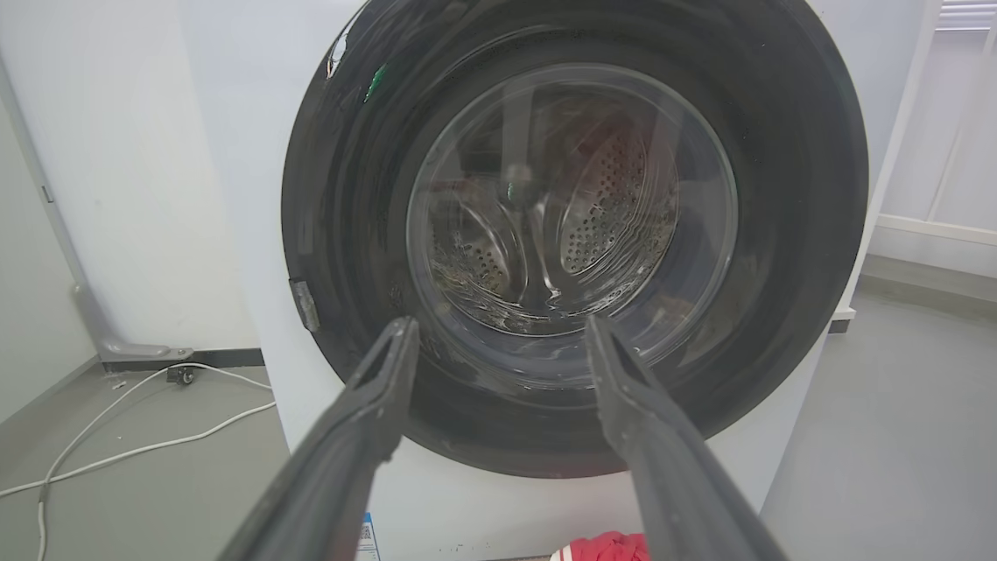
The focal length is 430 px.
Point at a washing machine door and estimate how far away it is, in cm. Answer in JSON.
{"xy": [347, 263], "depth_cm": 36.8}
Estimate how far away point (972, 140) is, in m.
1.307
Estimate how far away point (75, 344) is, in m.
0.955
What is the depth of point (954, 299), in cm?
132.3
